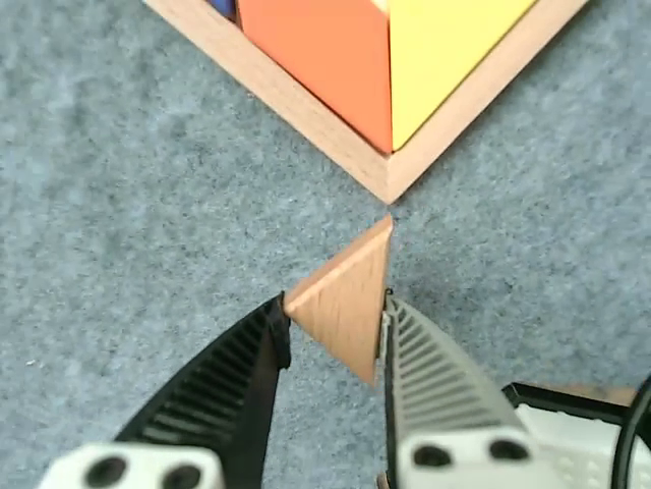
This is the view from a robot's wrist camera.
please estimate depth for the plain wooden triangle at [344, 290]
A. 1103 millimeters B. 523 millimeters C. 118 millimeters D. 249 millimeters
C. 118 millimeters
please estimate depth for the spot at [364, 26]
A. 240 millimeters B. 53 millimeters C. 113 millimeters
C. 113 millimeters
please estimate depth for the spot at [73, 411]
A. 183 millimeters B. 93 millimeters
A. 183 millimeters
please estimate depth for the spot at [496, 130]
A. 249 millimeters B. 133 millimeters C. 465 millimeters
B. 133 millimeters
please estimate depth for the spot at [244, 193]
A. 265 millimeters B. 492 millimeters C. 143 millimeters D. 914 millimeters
C. 143 millimeters
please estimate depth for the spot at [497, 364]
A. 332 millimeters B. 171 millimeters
B. 171 millimeters
